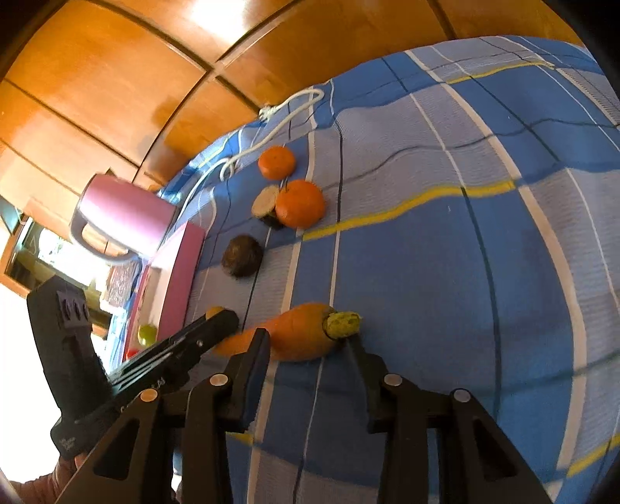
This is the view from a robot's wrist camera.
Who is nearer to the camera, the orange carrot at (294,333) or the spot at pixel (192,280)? That's the orange carrot at (294,333).
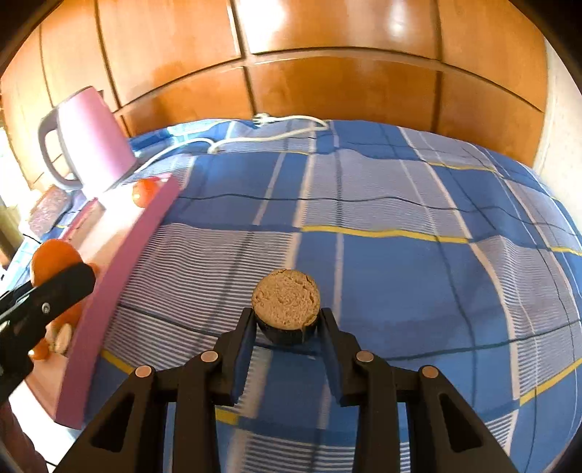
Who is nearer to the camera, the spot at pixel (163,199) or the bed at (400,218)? That's the bed at (400,218).
